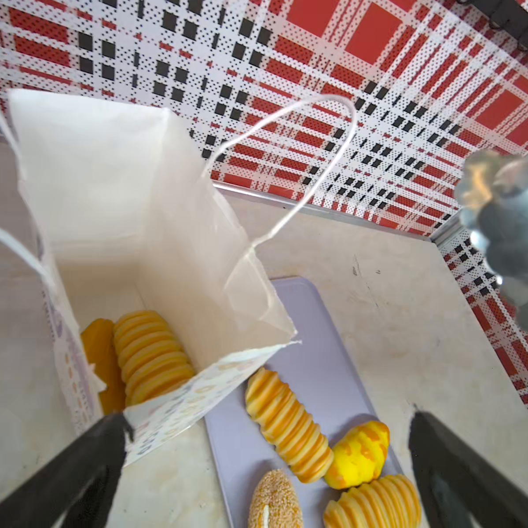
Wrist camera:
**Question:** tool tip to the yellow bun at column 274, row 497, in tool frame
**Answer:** 1.0 centimeters right, 28.1 centimeters down, 12.3 centimeters forward

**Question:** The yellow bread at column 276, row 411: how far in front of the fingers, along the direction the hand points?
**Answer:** ~20.3 centimeters

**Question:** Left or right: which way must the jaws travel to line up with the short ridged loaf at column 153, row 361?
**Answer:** left

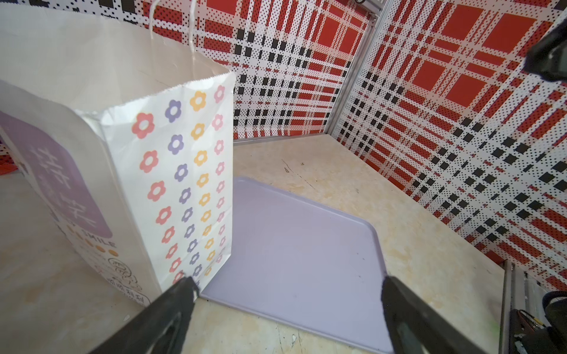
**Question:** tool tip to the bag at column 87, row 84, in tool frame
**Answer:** 24.2 centimeters left, 7.2 centimeters up, 20.6 centimeters forward

